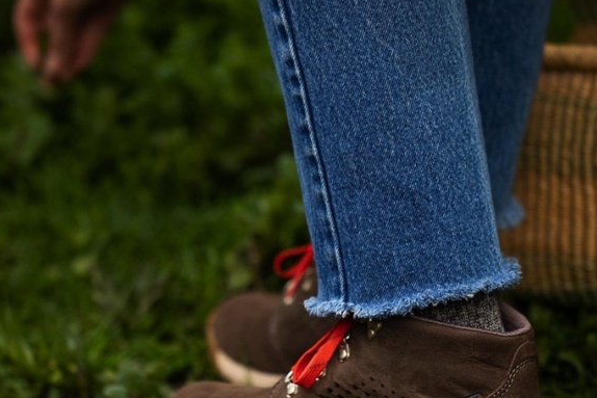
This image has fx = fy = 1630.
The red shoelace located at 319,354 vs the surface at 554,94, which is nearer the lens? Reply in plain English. The red shoelace located at 319,354 and the surface at 554,94 differ in depth, and the closer of them is the red shoelace located at 319,354.
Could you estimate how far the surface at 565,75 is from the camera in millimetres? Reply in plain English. Judging by eye, the surface at 565,75 is 1471 millimeters from the camera.
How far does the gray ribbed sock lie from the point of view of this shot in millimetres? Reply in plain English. Looking through the camera, the gray ribbed sock is about 1136 millimeters away.
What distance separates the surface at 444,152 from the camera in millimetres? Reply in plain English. In this image, the depth of the surface at 444,152 is roughly 1095 millimeters.
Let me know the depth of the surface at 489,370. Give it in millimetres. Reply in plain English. The surface at 489,370 lies at roughly 1131 millimeters from the camera.
